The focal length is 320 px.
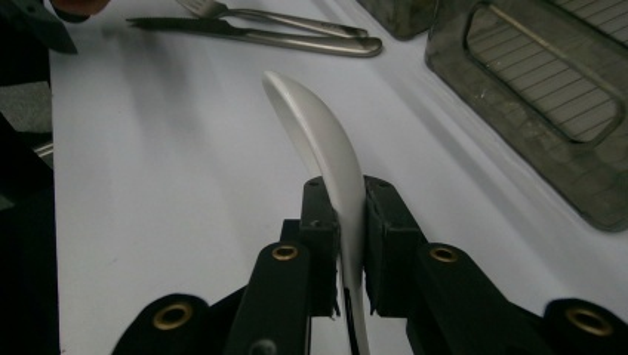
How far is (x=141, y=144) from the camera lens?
0.733ft

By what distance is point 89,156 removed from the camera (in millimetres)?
225

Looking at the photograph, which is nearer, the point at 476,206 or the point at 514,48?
the point at 476,206

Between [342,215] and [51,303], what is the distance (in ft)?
0.816

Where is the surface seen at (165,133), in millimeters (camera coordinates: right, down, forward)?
(-104, -31, 225)

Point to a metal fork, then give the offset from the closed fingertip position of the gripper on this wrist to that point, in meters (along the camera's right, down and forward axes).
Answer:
(267, 17), offset (-0.047, -0.140, 0.154)

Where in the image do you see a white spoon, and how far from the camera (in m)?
(326, 148), 0.091 m

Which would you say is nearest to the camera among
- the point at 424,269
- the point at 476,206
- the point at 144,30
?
the point at 424,269

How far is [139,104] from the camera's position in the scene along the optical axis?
243 mm

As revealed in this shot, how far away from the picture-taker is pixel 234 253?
6.86 inches

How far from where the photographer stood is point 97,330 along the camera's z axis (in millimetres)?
164

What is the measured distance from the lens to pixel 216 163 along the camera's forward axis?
0.677 feet

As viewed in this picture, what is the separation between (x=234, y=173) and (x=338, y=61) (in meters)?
0.113

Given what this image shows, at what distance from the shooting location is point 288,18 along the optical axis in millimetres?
262

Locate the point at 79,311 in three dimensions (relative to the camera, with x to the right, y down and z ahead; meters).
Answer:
(-0.125, 0.072, 0.170)

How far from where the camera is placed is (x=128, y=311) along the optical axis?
16.7 centimetres

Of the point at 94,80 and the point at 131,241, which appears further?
the point at 94,80

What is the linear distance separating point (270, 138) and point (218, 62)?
0.301ft
